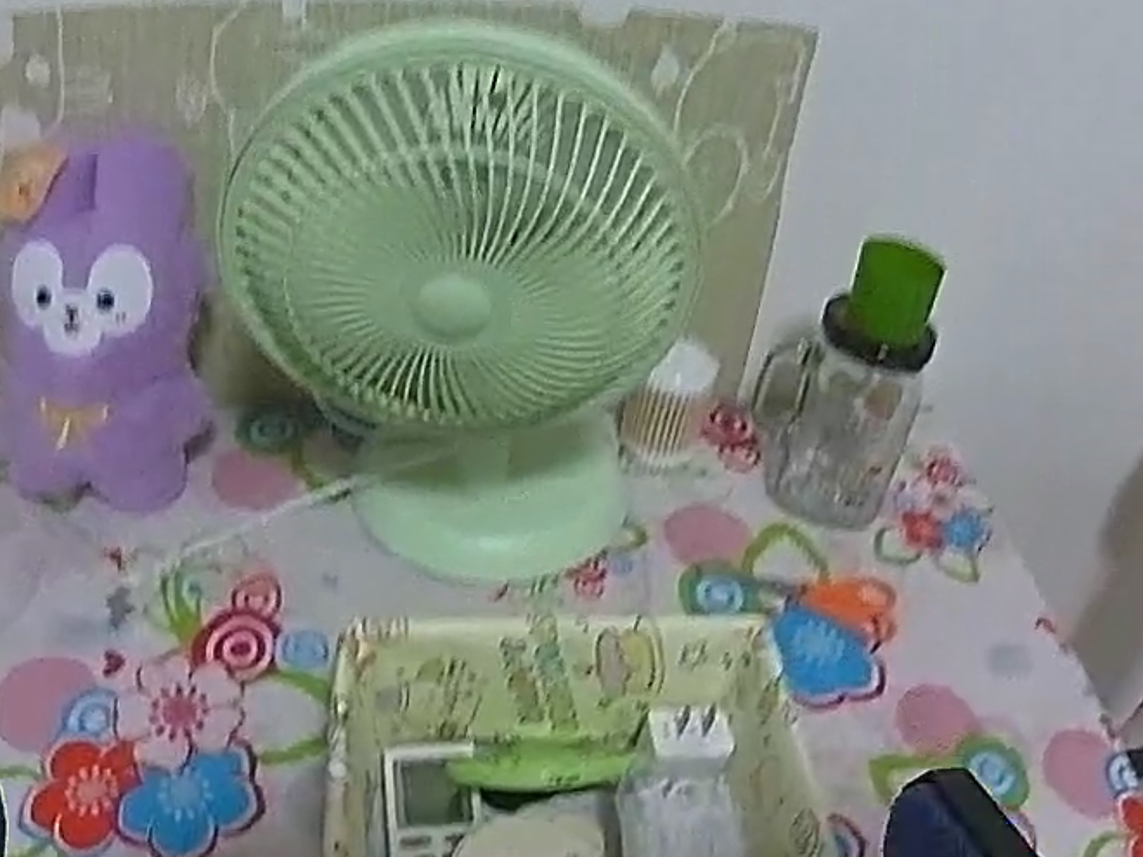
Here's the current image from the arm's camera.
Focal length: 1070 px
Prompt: A hand reaching in from which edge of the photo is more likely to knock the purple plush rabbit, left or right?
Response: Left

Prompt: To keep the green desk fan from colliding with the purple plush rabbit, which sideways direction in the image should it not be moved, left or right?
Response: Left

